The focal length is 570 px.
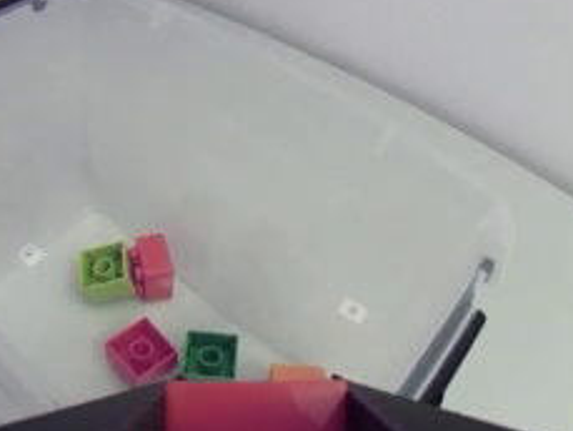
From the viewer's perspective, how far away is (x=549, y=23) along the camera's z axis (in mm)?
460

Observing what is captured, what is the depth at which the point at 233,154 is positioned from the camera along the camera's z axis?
30.2cm

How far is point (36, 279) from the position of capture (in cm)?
36.6

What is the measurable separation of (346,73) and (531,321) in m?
0.327

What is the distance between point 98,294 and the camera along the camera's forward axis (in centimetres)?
34.9

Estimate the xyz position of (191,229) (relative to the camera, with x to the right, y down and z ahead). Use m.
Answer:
(-0.059, 0.008, 0.352)

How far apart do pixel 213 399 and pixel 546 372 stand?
1.217ft

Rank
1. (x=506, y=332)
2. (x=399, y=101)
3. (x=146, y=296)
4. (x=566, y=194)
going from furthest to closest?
(x=399, y=101) → (x=566, y=194) → (x=506, y=332) → (x=146, y=296)

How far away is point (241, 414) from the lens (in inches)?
3.46

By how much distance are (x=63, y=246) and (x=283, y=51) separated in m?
0.340

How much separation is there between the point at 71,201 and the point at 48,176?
3.5 centimetres

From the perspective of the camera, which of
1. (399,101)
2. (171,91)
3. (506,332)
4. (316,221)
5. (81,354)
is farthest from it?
(399,101)

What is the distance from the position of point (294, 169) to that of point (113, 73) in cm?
13.2

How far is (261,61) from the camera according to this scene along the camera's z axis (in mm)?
266

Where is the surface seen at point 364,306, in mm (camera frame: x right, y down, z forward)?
(41, 48, 295)

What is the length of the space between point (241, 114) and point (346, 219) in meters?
0.075

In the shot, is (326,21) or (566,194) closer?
(566,194)

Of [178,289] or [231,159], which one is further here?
[178,289]

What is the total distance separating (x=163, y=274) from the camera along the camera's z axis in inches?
13.75

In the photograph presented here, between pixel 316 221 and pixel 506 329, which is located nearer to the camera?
pixel 316 221

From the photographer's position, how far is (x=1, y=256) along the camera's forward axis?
0.362m

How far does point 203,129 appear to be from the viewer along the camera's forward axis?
0.305 meters

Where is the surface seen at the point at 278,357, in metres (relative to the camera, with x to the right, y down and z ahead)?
(-0.005, 0.091, 0.359)
